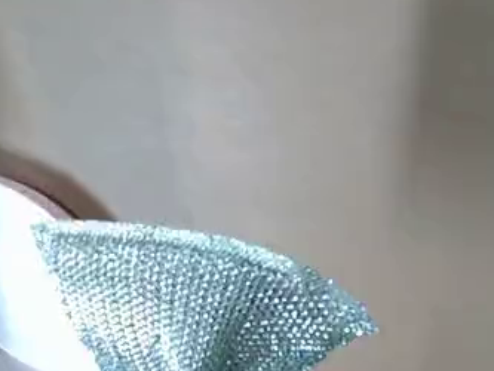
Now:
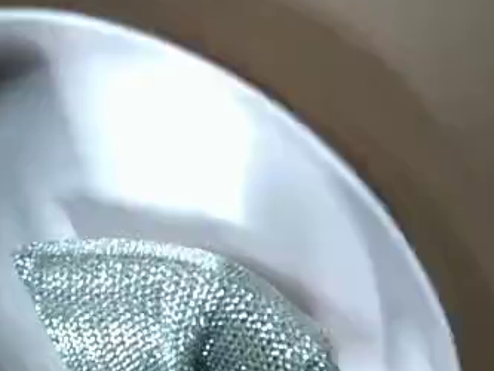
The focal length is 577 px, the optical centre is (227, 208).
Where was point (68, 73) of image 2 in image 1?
out of view
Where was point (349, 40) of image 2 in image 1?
[81, 191]
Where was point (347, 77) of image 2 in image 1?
[82, 202]
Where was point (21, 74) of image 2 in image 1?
out of view
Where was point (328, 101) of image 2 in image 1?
[78, 208]
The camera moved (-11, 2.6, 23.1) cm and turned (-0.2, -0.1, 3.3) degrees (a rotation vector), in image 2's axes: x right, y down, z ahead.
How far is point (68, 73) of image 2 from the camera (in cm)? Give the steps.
Match in image 1: out of view, so can't triangulate
Depth by eye ≈ 13.5 cm
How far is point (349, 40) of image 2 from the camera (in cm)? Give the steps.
Match in image 1: (81, 191)
Lens distortion: small
Without the rotation = (81, 191) rotated by (0.2, 0.1, -3.3) degrees = (81, 197)
Disparity in x = 81 - 349 = -268 px
Pixels from centre = 81 - 227 = -146 px
Depth = (focal length · move right - pixels from centre · move ahead) / disparity = (577 · (-11) - (-146) · 23.1) / (-268) = (-6347 - (-3372.6)) / (-268) = -2974.4 / (-268) = 11.1 cm
